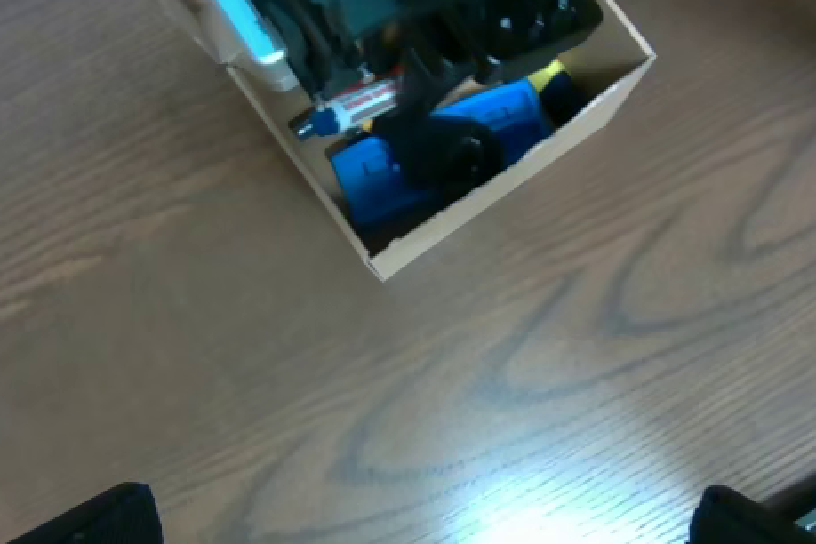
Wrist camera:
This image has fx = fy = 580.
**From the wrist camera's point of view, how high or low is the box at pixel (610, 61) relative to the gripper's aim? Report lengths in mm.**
up by 56 mm

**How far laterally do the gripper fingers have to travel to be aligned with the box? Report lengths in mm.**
right by 113 mm

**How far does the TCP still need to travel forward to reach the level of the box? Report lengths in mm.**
296 mm

